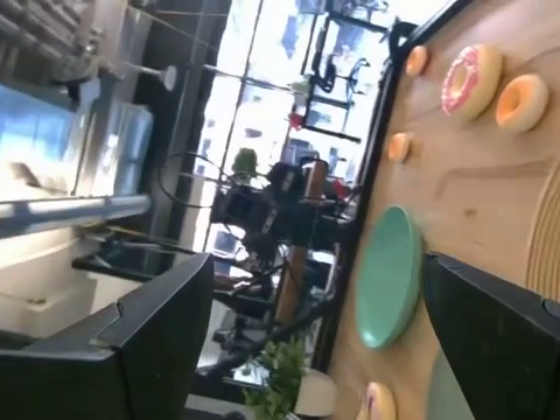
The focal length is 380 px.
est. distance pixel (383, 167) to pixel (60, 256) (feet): 11.8
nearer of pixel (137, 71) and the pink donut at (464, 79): pink donut at (464, 79)
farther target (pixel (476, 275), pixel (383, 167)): pixel (383, 167)
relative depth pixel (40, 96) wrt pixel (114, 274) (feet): -2.4
